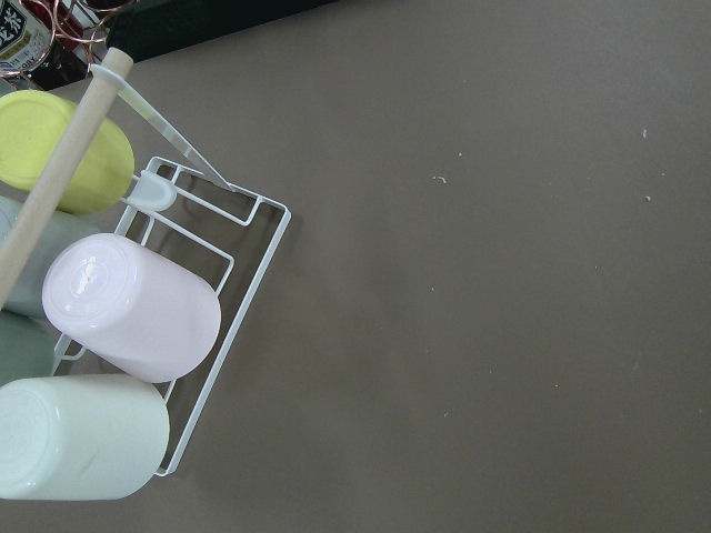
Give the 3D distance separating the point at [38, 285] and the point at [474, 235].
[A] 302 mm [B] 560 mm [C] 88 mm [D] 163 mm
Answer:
A
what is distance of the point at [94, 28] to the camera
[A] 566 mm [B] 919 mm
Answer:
A
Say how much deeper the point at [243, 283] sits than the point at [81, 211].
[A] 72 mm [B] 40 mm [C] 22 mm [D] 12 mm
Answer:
A
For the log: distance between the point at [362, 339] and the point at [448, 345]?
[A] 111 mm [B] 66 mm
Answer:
B
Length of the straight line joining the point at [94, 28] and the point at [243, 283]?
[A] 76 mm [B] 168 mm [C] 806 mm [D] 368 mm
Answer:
D
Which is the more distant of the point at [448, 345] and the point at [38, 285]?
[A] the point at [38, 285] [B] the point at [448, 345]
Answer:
B
